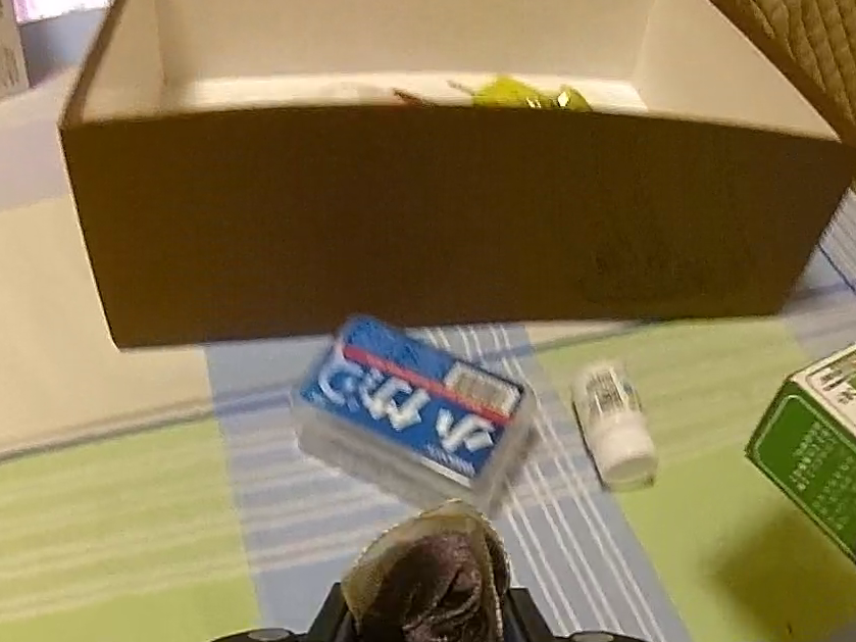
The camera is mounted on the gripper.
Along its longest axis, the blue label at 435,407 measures 7.6 cm.
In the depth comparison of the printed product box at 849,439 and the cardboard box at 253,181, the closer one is the printed product box.
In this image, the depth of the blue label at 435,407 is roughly 28.3 cm.
